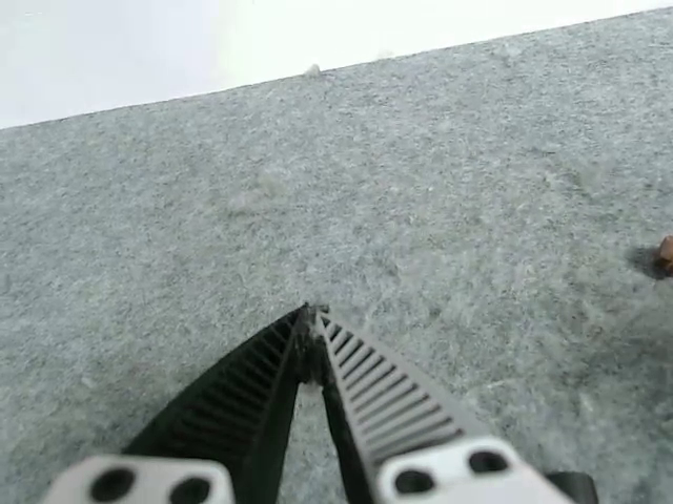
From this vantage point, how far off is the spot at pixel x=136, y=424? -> 20.8 centimetres
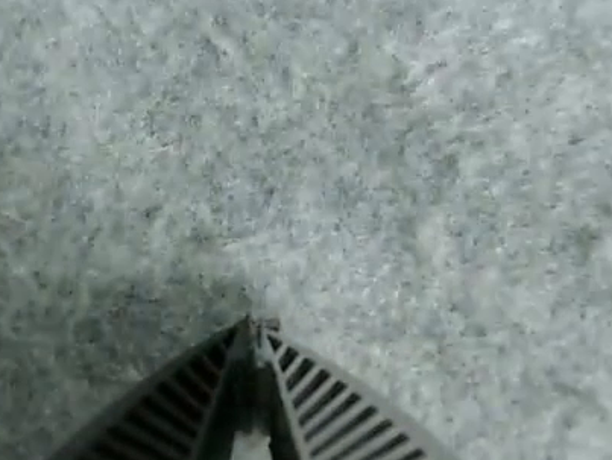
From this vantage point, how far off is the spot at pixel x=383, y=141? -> 13.5 centimetres
